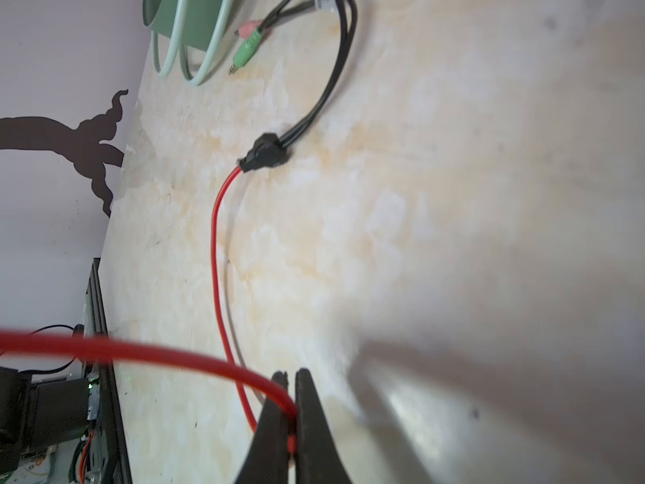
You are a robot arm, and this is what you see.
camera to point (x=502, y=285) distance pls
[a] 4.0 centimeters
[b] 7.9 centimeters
b
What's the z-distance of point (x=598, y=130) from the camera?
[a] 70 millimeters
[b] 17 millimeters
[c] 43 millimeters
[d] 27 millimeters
a
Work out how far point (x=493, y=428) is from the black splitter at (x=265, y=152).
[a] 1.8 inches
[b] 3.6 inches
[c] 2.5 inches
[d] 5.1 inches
d
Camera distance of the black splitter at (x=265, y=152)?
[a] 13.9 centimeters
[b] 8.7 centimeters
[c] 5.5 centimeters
a
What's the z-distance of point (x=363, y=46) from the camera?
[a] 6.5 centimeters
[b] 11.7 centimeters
b
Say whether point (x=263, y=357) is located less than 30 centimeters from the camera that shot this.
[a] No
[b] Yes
b
